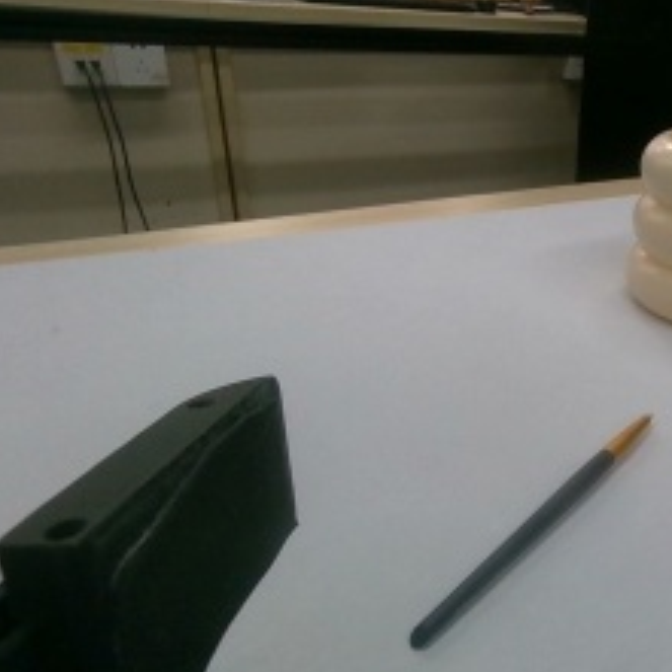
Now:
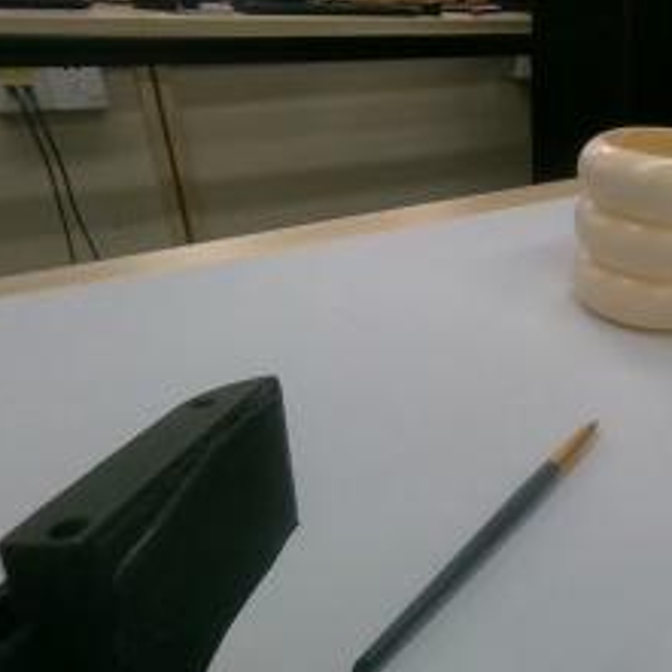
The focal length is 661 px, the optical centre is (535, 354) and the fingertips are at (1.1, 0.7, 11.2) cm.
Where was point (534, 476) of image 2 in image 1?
[588, 464]
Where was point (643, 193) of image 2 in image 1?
out of view
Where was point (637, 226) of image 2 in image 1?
out of view
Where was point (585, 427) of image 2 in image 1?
[638, 420]
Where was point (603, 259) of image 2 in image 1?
[660, 257]
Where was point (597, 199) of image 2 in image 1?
[658, 195]
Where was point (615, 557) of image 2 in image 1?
[668, 550]
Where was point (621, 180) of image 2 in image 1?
out of view
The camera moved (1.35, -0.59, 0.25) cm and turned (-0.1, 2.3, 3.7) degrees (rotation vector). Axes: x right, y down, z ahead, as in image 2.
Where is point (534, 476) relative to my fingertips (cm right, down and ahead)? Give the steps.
Same point in image 1: (588, 464)
Lens distortion: small
Corrected for the turn = (588, 464) rotated by (0.1, -2.3, -3.7) degrees = (568, 460)
Parallax in x = 568 − 534 = 34 px
Pixels from centre = 568 − 535 = 33 px
Depth = (focal length × move right − pixels from centre × move ahead) ÷ parallax = (661 × 1.35 − 33 × 0.25) ÷ 34 = (892.35 − 8.25) ÷ 34 = 884.1 ÷ 34 = 26.0 cm
Right of the camera = (x − centre x) × depth ÷ focal length = (534 − 535) × 26.0 ÷ 661 = 0.0 cm
Down from the camera = (y − centre y) × depth ÷ focal length = (476 − 354) × 26.0 ÷ 661 = 4.8 cm
Offset = (right, down, depth) − fingertips = (0.0, 4.8, 26.0) − (1.1, 0.7, 11.2) = (-1.1, 4.1, 14.8) cm
Between the fingers? no
